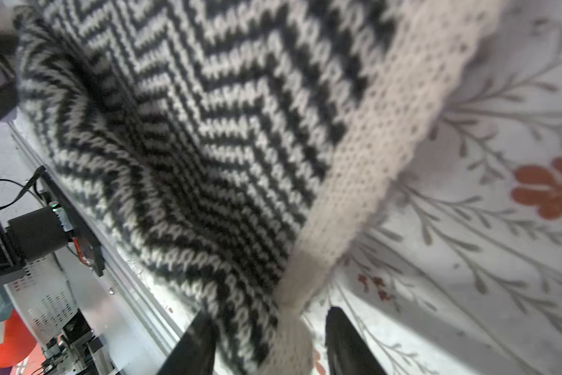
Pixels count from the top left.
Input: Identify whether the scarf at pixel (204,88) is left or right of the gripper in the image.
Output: left
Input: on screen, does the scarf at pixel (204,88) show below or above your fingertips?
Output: above
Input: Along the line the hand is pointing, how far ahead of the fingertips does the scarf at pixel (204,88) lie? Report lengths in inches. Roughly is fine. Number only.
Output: 1
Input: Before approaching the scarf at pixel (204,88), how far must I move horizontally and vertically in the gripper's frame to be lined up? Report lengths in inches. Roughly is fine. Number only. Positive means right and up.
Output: -1, 3
